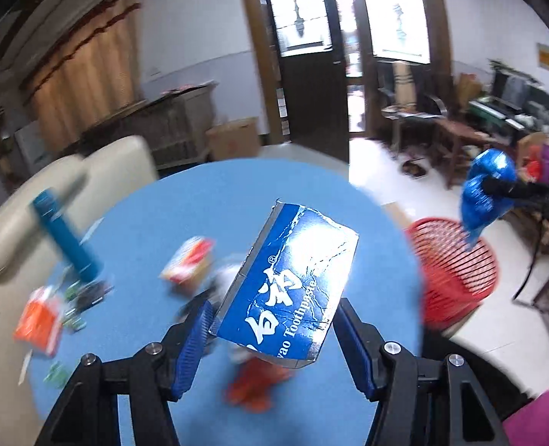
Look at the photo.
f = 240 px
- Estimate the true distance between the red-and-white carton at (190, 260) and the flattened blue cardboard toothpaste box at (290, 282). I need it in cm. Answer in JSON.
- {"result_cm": 27.5}
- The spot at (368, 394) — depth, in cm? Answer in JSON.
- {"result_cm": 5.6}
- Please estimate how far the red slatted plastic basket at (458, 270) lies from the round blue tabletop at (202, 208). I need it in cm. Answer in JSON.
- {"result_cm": 66.0}
